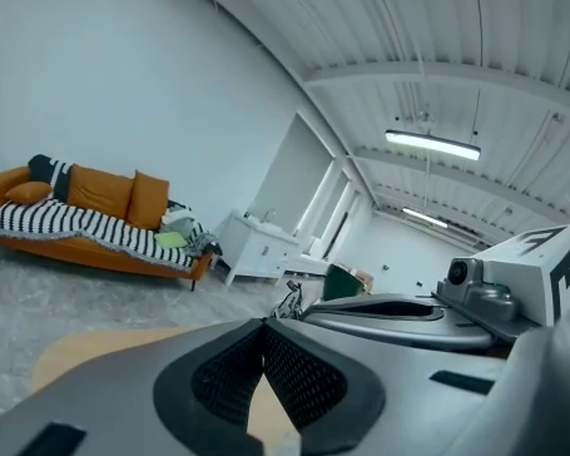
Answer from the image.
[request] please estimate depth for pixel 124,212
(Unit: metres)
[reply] about 1.239 m
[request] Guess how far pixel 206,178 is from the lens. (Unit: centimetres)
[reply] about 188.9 cm
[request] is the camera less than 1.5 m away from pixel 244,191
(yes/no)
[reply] no
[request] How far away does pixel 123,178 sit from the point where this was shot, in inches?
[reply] about 47.4 in
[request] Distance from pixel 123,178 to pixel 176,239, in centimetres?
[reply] about 69.9 cm
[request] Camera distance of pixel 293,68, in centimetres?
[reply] about 188.2 cm
